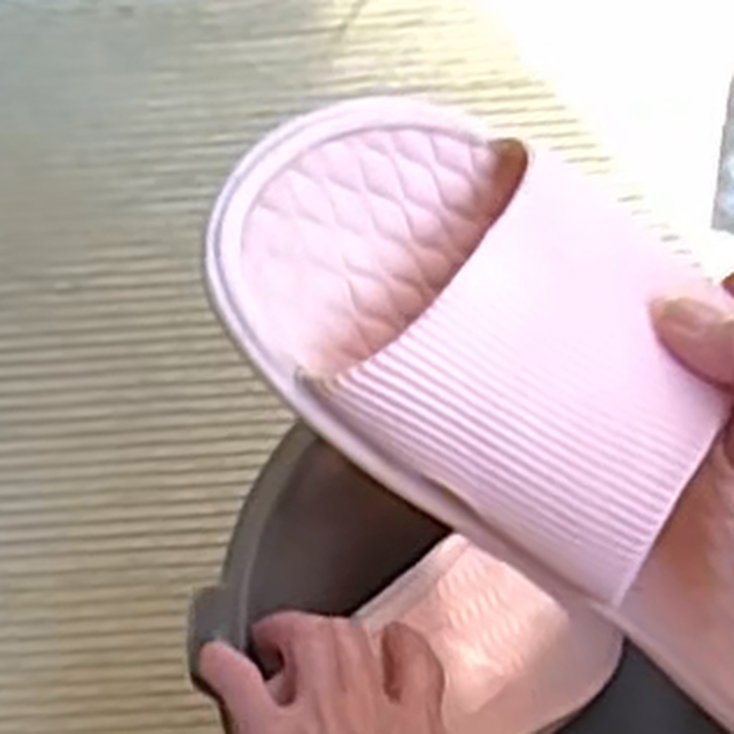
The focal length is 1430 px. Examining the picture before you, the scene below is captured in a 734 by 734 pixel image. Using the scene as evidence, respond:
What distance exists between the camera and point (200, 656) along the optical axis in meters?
0.540

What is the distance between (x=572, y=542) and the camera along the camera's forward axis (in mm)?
358

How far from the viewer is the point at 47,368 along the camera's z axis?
83.0 cm

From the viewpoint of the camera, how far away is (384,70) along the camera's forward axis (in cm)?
86.7

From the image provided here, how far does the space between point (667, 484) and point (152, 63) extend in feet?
2.022

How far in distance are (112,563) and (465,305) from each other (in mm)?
473

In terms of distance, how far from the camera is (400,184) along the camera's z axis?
1.284 ft

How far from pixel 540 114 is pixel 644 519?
0.539m

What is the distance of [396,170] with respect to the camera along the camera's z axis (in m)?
0.390

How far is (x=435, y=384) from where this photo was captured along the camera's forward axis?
0.352 m

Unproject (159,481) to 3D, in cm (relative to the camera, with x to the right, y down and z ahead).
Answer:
(-11.3, 6.4, 80.3)

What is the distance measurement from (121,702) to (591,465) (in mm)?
472

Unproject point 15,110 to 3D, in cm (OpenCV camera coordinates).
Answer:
(-20.2, -14.7, 88.9)

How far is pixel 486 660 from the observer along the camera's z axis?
620 millimetres

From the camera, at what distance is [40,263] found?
849 mm

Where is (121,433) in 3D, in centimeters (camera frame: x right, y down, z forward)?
(-13.4, 3.8, 81.5)
